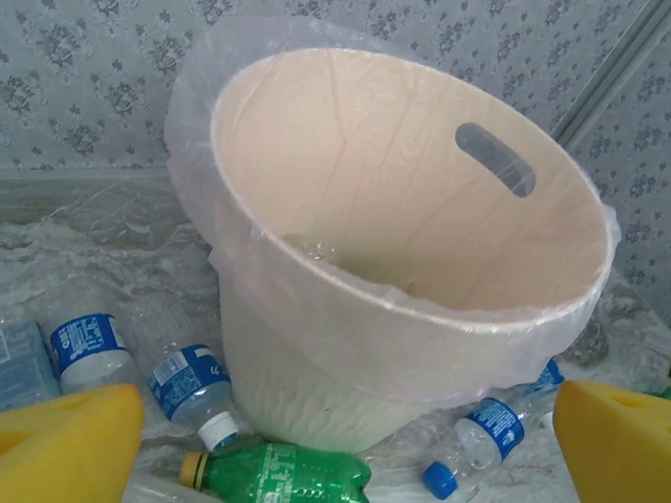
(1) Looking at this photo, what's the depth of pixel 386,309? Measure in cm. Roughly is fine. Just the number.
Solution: 17
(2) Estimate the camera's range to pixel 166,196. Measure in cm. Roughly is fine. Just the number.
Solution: 58
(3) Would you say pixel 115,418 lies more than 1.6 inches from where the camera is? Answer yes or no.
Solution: yes
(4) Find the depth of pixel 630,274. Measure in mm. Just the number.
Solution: 790
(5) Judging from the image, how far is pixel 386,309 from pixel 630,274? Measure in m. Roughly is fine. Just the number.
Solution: 0.82
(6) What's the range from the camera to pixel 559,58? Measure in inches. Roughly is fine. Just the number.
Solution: 29
